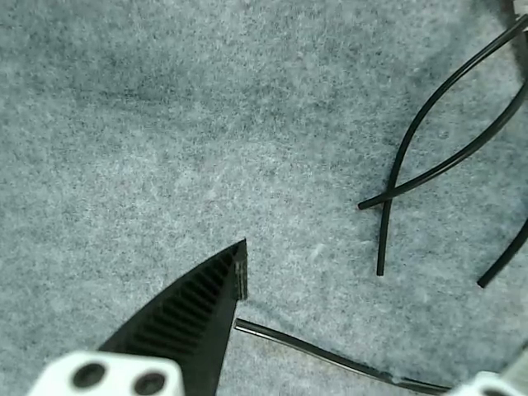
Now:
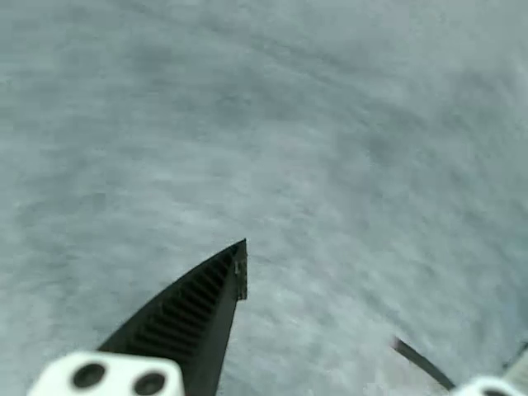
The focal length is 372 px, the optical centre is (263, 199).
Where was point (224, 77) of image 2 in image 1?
[51, 128]
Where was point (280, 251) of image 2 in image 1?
[142, 267]
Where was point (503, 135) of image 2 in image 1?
[296, 129]
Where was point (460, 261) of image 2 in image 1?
[293, 242]
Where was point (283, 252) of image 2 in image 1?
[145, 267]
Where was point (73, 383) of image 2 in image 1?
on the gripper
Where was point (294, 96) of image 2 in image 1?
[114, 132]
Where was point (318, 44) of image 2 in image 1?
[121, 85]
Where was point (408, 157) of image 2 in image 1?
[224, 164]
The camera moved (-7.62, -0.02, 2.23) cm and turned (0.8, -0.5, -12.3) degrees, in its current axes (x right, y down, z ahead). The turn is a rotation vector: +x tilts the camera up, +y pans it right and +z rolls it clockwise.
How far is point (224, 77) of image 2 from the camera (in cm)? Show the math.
Same point in image 1: (51, 128)
Lens distortion: small
With the camera's turn undone = (51, 128) rotated by (-0.8, 0.5, 12.3) degrees = (75, 91)
Disparity in x = 75 - 224 = -149 px
Pixels from centre = 75 - 263 = -188 px
Depth = (focal length * move right - pixels from centre * move ahead) / disparity = (372 * (-7.62) - (-188) * 2.23) / (-149) = (-2834.64 - (-419.24)) / (-149) = -2415.4 / (-149) = 16.2 cm
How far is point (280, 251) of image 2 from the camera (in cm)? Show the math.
Same point in image 1: (142, 267)
Lens distortion: small
With the camera's turn undone = (142, 267) rotated by (-0.8, 0.5, 12.3) degrees = (133, 245)
Disparity in x = 133 - 280 = -147 px
Pixels from centre = 133 - 263 = -130 px
Depth = (focal length * move right - pixels from centre * move ahead) / disparity = (372 * (-7.62) - (-130) * 2.23) / (-147) = (-2834.64 - (-289.9)) / (-147) = -2544.74 / (-147) = 17.3 cm
